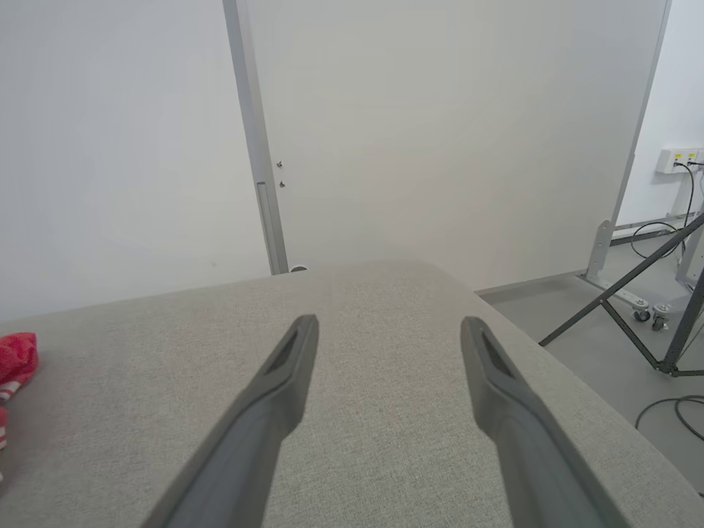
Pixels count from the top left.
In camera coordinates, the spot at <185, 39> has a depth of fifty-eight centimetres.
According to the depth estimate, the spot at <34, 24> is fifty-three centimetres from the camera.
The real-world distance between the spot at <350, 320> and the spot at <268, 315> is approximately nine centimetres.
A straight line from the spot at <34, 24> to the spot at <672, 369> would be one hundred thirty centimetres long.
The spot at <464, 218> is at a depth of ninety centimetres.
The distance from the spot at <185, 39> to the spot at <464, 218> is sixty-six centimetres.
